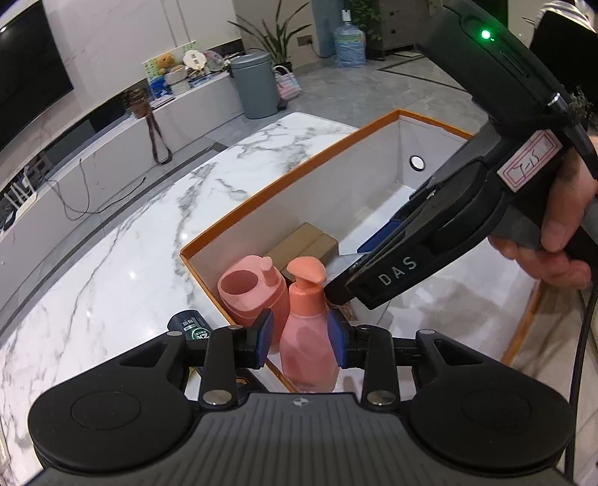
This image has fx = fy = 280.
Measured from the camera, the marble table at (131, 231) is 0.42 m away.
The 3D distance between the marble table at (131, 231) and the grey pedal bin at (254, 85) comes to 1.36 m.
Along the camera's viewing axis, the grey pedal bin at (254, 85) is 1.41 m out.
